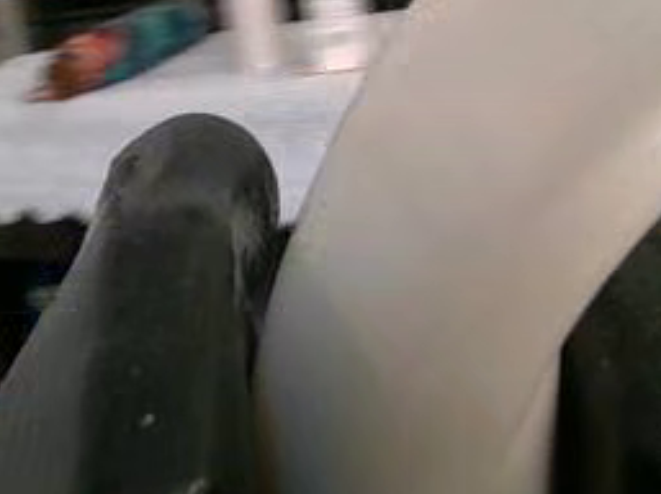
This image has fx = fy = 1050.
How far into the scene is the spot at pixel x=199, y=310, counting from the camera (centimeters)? About 6.1 cm
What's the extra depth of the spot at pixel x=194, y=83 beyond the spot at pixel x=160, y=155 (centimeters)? About 83.5 cm
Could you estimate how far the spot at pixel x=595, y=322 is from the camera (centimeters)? About 6.3 cm
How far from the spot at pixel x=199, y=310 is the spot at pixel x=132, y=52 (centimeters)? About 97.3 cm
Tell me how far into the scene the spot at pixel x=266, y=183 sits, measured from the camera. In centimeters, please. About 8.3 cm
